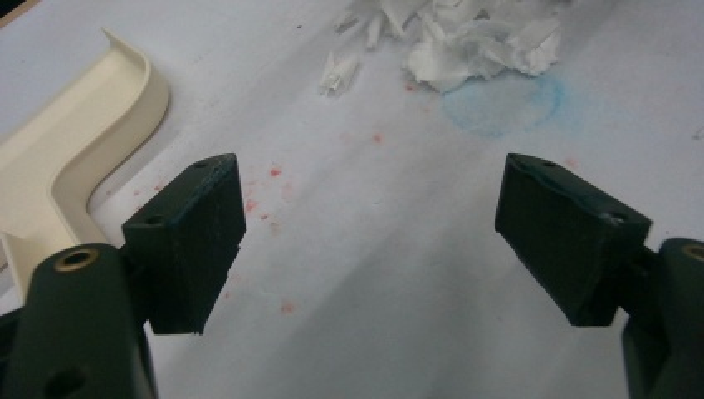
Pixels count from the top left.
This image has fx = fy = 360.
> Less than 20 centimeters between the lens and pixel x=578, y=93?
Yes
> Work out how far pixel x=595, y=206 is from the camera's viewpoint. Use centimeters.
Close to 7.1 centimeters.
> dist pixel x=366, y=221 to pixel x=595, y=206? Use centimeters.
It's about 7.5 centimeters.
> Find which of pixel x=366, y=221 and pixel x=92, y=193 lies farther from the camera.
Pixel x=92, y=193, it's more distant.
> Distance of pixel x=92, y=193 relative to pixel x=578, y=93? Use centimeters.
Roughly 22.1 centimeters in a straight line.
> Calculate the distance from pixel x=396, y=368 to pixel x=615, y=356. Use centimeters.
About 5.9 centimeters apart.
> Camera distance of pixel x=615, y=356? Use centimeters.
It's about 9.5 centimeters away.
